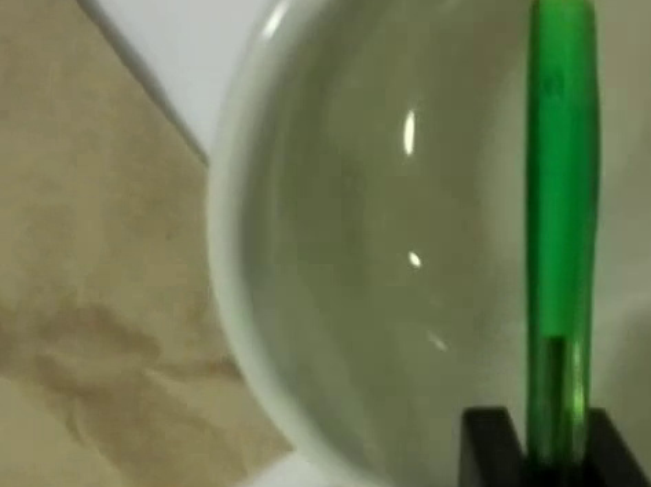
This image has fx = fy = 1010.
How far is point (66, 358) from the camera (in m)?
0.223
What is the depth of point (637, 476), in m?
0.142
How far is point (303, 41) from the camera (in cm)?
14.6
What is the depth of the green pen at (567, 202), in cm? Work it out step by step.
Physical size ≈ 1.1 cm
Edge pixels: (526, 202), (598, 202)
Size in pixels = 598 − 526 = 72 px
Distance from the camera = focal length × physical size / size in pixels = 1010 × 1.1 / 72 = 15.4 cm
